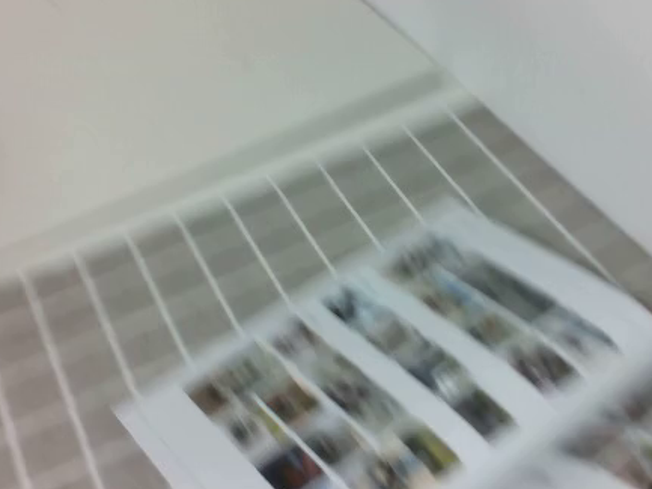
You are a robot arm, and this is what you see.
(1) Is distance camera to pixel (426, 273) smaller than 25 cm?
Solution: No
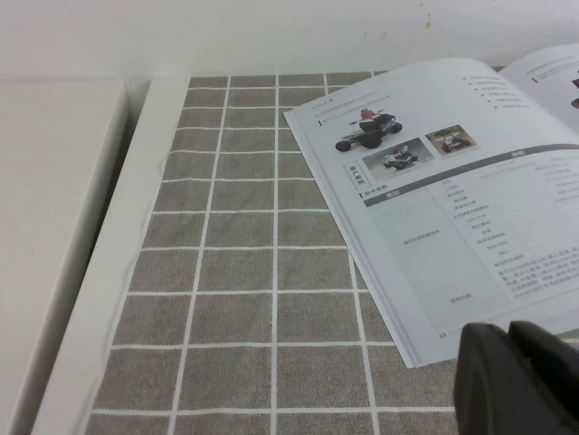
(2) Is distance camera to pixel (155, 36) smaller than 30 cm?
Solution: No
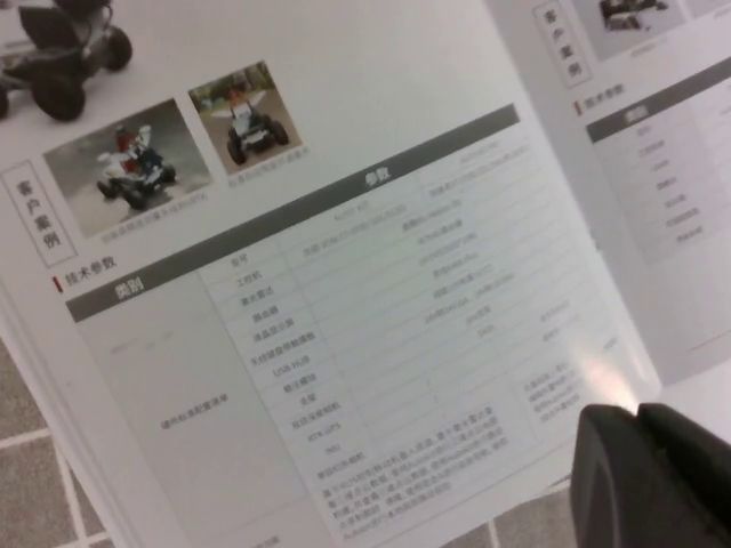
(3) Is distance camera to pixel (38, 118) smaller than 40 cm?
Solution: Yes
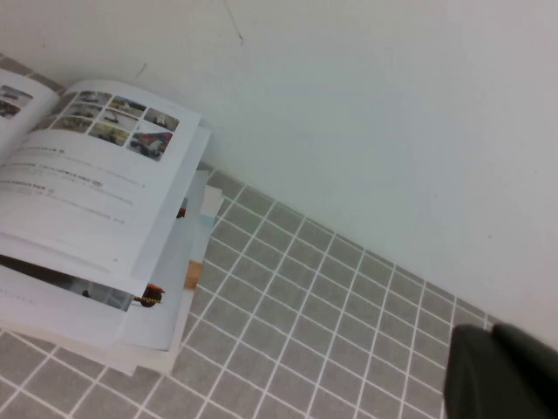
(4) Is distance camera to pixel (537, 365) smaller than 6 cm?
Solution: No
